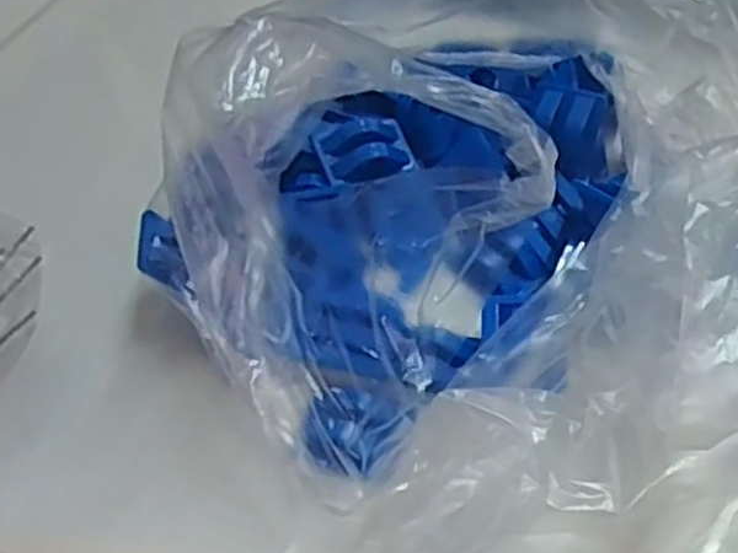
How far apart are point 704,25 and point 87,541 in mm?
320

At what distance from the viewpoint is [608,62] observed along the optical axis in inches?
15.38

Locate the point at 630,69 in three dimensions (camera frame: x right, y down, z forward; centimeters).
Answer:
(12.5, -9.8, 39.1)

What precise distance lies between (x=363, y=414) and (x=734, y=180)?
150 mm

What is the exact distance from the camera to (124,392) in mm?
377

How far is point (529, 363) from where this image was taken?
1.030 feet

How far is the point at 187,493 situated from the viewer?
34.3 centimetres

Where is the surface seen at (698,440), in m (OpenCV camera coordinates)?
(0.100, 0.050, 0.238)

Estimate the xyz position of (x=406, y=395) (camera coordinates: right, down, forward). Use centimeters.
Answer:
(1.4, 4.2, 29.3)

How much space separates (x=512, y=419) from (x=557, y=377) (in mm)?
55

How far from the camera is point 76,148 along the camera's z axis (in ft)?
2.14

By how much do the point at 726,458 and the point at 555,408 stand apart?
2.78 inches

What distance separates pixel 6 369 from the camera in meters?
0.39

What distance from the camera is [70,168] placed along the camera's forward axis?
2.138 feet

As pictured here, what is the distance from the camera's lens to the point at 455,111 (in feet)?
0.95

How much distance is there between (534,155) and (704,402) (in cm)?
9.8

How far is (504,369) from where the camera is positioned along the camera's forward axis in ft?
1.02

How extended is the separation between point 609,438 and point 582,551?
0.160 ft
